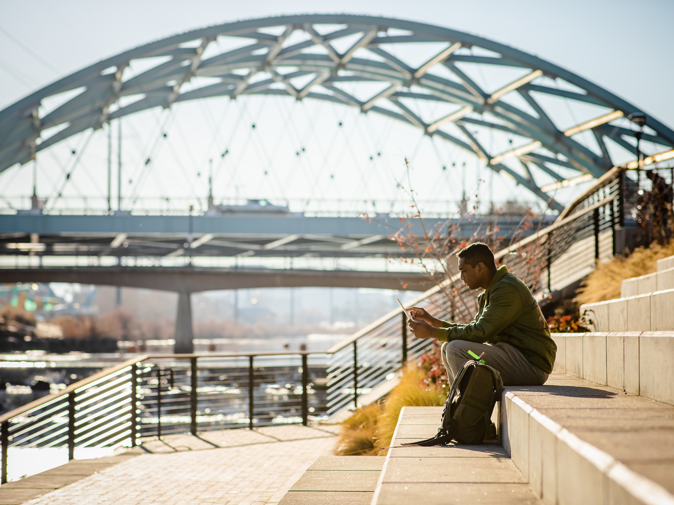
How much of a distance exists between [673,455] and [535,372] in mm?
2209

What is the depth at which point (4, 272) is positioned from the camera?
48070 millimetres

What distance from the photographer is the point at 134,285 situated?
158 feet

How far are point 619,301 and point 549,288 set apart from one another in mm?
5096

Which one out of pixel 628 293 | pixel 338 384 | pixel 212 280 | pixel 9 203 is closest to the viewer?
pixel 628 293

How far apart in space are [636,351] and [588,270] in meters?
7.40

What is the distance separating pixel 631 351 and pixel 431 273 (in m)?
5.28

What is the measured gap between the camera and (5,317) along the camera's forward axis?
75.7 m

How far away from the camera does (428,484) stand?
9.16 feet

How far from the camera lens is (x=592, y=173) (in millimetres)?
38590

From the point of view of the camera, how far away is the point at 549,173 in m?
44.3

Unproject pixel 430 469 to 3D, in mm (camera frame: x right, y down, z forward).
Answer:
(468, 1091, 3086)

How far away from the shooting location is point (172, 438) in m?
9.25

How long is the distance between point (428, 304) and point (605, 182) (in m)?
4.81

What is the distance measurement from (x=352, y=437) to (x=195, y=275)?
140 ft

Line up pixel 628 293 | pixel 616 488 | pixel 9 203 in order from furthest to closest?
pixel 9 203
pixel 628 293
pixel 616 488

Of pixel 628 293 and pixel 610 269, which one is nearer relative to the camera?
pixel 628 293

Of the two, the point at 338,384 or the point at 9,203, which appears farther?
the point at 9,203

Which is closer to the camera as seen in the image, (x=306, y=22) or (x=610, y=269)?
(x=610, y=269)

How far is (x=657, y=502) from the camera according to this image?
145cm

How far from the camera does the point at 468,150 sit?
4385cm

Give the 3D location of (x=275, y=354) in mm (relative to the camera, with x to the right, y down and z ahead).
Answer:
(-1018, 1687, 10065)

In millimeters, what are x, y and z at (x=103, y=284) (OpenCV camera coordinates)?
(-18452, 2535, 47876)
